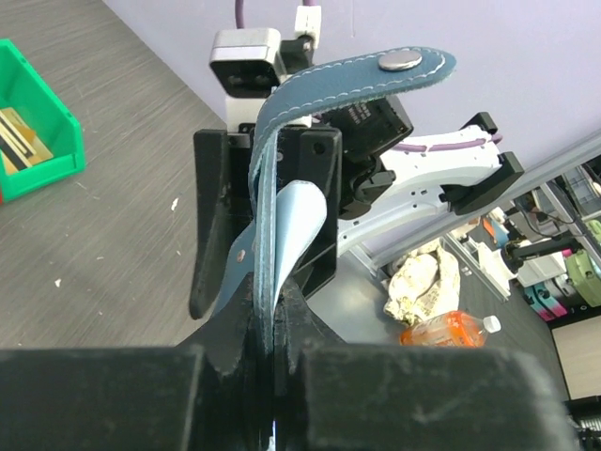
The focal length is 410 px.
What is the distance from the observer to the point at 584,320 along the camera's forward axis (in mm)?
4596

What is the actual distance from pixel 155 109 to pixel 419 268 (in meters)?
0.69

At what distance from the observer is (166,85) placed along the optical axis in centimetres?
79.7

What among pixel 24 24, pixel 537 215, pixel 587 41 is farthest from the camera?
pixel 537 215

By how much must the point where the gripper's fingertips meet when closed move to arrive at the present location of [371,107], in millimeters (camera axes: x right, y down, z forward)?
(66, -107, 160)

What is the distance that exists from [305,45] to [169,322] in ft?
1.41

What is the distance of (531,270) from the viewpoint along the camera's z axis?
182.59 inches

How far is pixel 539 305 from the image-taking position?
4761 millimetres

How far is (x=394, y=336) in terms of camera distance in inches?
36.50

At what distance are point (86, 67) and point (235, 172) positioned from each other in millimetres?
560

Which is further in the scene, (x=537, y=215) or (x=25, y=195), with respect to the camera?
(x=537, y=215)

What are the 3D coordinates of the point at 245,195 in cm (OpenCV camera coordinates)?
(-3.9, -2.1, 28.5)

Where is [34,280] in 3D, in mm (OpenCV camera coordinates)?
(-313, 65, 453)

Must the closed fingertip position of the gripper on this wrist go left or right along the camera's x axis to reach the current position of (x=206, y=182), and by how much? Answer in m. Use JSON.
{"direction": "left", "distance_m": 0.049}

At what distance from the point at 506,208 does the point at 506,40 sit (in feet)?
1.37

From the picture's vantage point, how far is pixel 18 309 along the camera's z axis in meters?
0.43

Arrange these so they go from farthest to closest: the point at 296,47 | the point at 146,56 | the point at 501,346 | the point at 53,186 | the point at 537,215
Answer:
the point at 501,346 > the point at 537,215 > the point at 146,56 > the point at 53,186 > the point at 296,47

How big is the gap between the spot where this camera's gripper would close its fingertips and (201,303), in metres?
0.10

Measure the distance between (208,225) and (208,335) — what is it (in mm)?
176

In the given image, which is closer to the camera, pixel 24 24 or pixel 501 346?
pixel 24 24

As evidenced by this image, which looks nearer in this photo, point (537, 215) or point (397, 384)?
point (397, 384)

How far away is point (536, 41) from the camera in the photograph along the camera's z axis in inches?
26.88

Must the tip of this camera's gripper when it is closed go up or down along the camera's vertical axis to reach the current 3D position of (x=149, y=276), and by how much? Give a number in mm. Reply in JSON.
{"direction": "down", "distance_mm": 54}

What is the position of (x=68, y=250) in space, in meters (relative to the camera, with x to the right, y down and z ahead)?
(-0.298, 0.032, 0.498)

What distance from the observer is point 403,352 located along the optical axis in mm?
34

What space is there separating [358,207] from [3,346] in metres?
0.40

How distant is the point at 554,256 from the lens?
449.8cm
